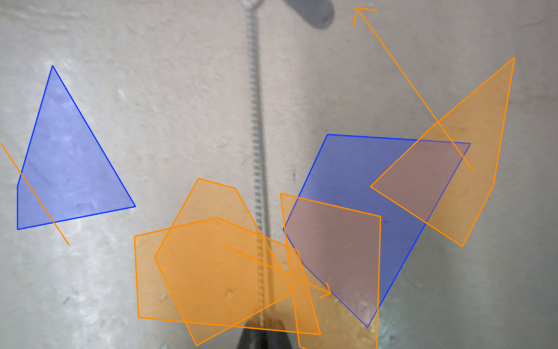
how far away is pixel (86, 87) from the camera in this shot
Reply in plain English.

Seen from the camera, pixel (86, 87) lies at a depth of 8.5 cm.

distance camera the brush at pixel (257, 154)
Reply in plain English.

Relative to the camera, the brush at pixel (257, 154) sits at a depth of 9.7 cm.

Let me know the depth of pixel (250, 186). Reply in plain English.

In camera coordinates, pixel (250, 186) has a depth of 9.7 cm.

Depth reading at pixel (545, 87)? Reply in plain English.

Relative to the camera, pixel (545, 87) sits at a depth of 12.1 cm.

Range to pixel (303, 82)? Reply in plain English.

The camera sees pixel (303, 82) at a depth of 9.9 cm.

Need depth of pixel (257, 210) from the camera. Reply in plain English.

In this image, the depth of pixel (257, 210) is roughly 9.8 cm.

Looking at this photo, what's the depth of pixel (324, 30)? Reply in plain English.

The camera's distance to pixel (324, 30) comes out to 10.1 cm.

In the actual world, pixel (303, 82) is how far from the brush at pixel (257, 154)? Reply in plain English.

The vector from pixel (303, 82) to the brush at pixel (257, 154) has a length of 2.8 cm.

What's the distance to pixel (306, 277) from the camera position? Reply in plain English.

Pixel (306, 277) sits 10.2 cm from the camera.

